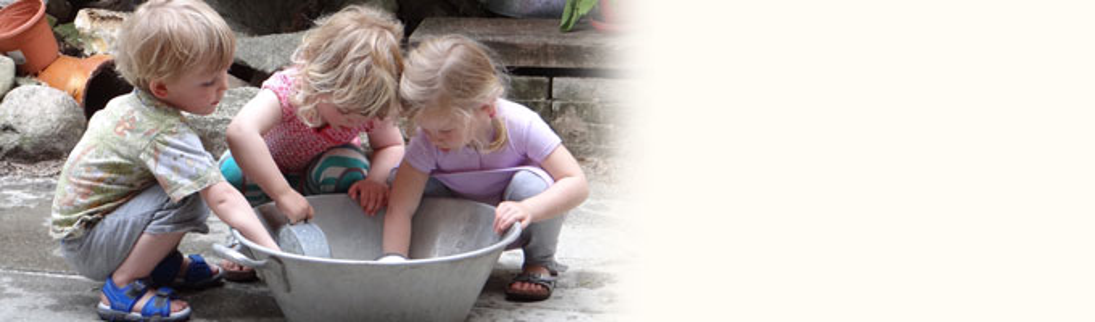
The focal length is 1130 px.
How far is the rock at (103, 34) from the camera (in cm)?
363.5
